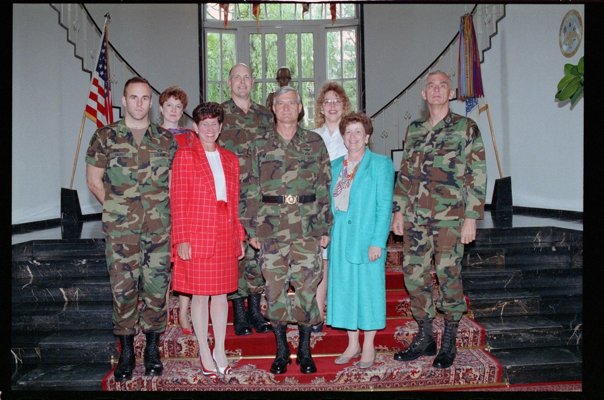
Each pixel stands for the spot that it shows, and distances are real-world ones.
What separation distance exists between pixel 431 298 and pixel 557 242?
1.69 metres

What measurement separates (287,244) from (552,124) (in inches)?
162

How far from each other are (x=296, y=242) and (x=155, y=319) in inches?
35.7

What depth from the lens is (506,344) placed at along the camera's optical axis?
117 inches

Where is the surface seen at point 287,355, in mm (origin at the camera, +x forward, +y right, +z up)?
(2611, -82, -893)

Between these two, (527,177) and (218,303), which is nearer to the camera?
(218,303)

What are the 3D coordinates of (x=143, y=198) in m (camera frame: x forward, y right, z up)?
(2.53, -0.88, 0.01)

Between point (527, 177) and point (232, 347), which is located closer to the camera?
point (232, 347)

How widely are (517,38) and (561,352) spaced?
13.8 feet

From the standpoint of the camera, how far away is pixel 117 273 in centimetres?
249

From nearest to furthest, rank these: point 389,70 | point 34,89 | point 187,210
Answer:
point 187,210 < point 34,89 < point 389,70

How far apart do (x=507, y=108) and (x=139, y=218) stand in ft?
16.8

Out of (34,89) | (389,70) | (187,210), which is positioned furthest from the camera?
(389,70)

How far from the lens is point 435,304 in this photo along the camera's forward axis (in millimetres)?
3178

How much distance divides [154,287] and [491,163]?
199 inches

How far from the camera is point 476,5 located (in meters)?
6.10

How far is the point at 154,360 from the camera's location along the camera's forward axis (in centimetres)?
259

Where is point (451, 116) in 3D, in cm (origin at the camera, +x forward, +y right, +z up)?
(268, 88, 49)

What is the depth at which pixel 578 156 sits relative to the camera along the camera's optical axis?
488 centimetres

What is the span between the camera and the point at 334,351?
9.47 ft

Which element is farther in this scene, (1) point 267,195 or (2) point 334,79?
(2) point 334,79

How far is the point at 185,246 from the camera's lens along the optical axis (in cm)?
246

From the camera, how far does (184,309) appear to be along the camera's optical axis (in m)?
2.97
